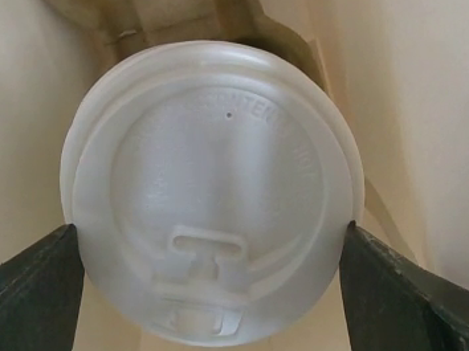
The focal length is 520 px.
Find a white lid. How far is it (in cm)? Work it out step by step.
Location: (211, 175)
Edge pixels: (145, 327), (267, 53)
Size in the image = √((267 − 145)² + (327 − 53)²) = 300 px
Real size ≈ 8.0 cm
Depth = focal length × real size / size in the image = 520 × 8.0 / 300 = 13.9 cm
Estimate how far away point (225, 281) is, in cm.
14.3
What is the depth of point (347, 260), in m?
0.135
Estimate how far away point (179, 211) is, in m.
0.141
